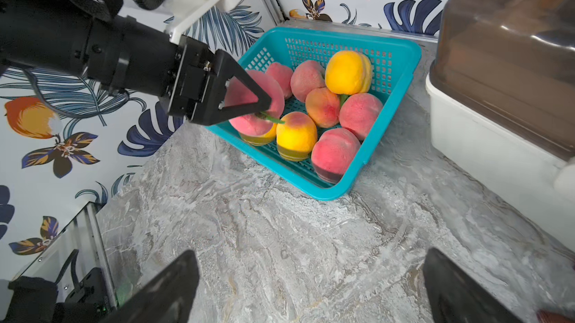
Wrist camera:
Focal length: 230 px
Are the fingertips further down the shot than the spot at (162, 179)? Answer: Yes.
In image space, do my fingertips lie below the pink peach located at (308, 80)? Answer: Yes.
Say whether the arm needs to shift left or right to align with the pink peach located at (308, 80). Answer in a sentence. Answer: To line up with the pink peach located at (308, 80), the gripper must shift left.
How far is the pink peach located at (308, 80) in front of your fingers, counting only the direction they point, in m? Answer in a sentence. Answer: Counting only the direction the gripper points, the pink peach located at (308, 80) is ahead of the jaw tips by 0.373m.
